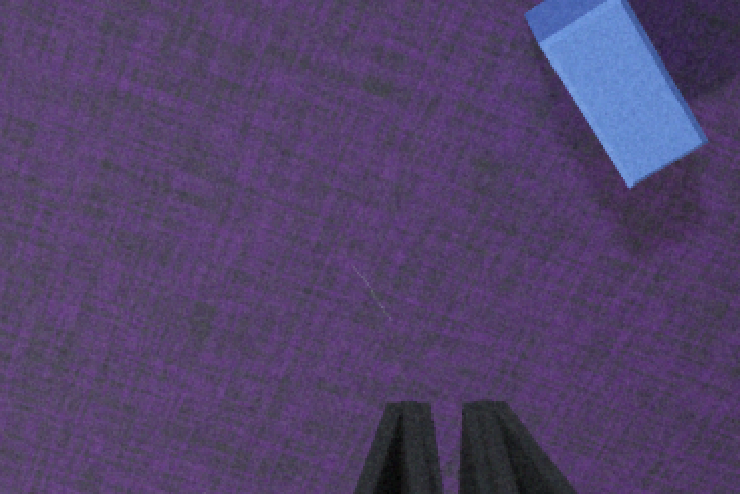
The forward distance from the fingertips along the approach axis to the block @ column 615, row 77 is eleven centimetres.
Right now, point column 632, row 329 is seventeen centimetres from the gripper tips.
In the wrist camera view, aligning the jaws with the block @ column 615, row 77 takes a move of four centimetres right and one centimetre up.
